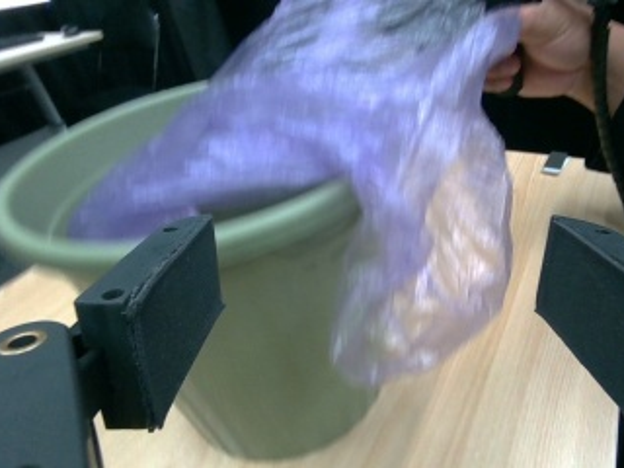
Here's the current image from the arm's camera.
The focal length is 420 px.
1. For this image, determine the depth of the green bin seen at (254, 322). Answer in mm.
Depth: 189mm.
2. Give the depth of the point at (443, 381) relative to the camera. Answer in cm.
Maybe 30.6cm.
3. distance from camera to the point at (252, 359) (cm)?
It's roughly 20.6cm from the lens.
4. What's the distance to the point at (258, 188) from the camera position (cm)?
17.4cm.
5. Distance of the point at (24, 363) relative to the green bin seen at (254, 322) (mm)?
roughly 132mm
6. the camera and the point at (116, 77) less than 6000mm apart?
Yes
